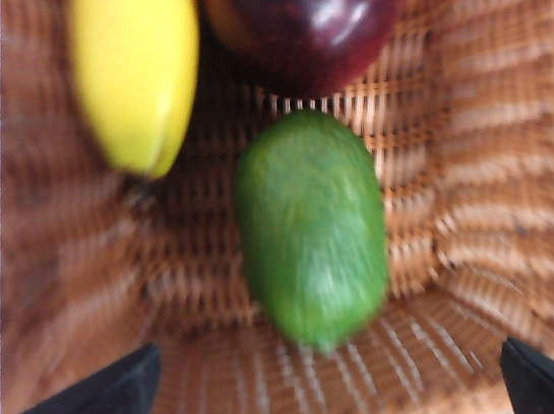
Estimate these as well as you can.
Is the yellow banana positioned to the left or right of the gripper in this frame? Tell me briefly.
For the yellow banana, it's left.

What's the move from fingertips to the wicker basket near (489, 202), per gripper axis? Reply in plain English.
Estimate: 6.3 centimetres to the right, 2.0 centimetres up and 7.9 centimetres forward.

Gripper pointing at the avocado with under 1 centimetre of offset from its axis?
No.

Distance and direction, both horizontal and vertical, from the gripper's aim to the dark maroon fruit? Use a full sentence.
Move 1.0 centimetres to the left and 8.1 centimetres up to align with the dark maroon fruit.

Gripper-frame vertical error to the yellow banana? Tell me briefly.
The yellow banana is 6.8 centimetres up.

